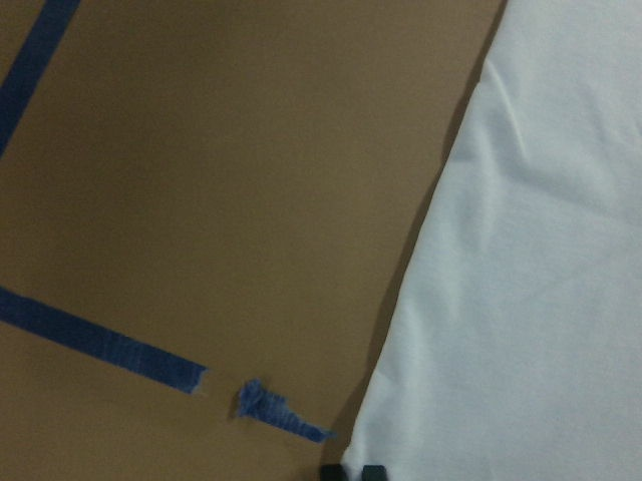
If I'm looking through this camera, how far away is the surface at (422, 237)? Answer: 166mm
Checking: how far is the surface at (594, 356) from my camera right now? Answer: 171mm
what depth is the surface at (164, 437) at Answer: 153mm
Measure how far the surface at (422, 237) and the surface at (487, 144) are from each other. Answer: 42mm
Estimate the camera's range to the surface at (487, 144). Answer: 171mm
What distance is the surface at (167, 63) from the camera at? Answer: 159mm
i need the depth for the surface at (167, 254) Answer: 156mm
